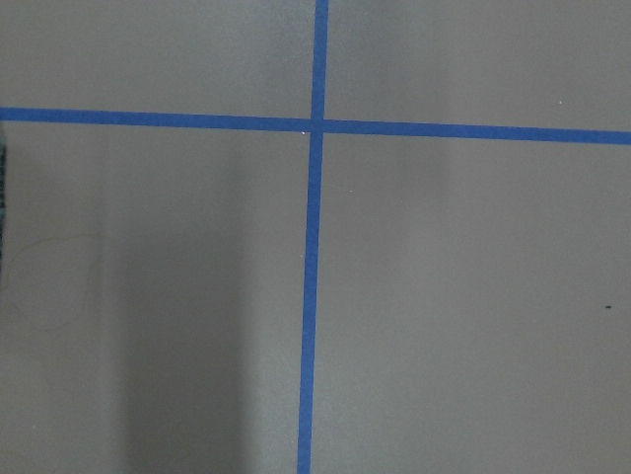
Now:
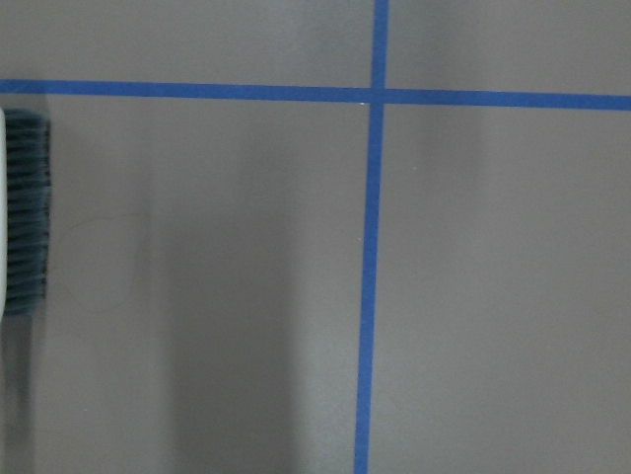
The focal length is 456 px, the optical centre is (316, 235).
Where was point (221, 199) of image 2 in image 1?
[171, 220]
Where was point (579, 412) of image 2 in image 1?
[501, 413]
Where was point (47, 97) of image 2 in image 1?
[4, 123]
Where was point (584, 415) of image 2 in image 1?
[506, 415]
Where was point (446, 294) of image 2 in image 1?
[380, 307]
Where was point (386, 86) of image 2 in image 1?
[325, 117]
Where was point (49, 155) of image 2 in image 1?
[4, 178]
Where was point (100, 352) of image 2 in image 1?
[50, 368]
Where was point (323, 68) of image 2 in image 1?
[267, 101]
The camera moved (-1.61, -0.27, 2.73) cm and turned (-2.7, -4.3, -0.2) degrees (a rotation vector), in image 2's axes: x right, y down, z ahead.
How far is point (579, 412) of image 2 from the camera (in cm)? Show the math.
Match in image 1: (501, 413)
Lens distortion: small
Corrected for the turn = (501, 413) rotated by (2.7, 4.3, 0.2) degrees = (538, 395)
Disparity in x = 538 - 579 = -41 px
Pixels from centre = 538 - 316 = 222 px
Depth = (focal length × move right - pixels from centre × move ahead) / disparity = (456 × (-1.61) - 222 × 2.73) / (-41) = (-734.16 - 606.06) / (-41) = -1340.22 / (-41) = 32.7 cm
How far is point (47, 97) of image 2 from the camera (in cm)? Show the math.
Match in image 1: (4, 123)
Lens distortion: small
Corrected for the turn = (4, 123) rotated by (2.7, 4.3, 0.2) degrees = (49, 105)
Disparity in y = 105 - 97 = 8 px, too small to triangulate
Depth by eye ≈ 32.8 cm
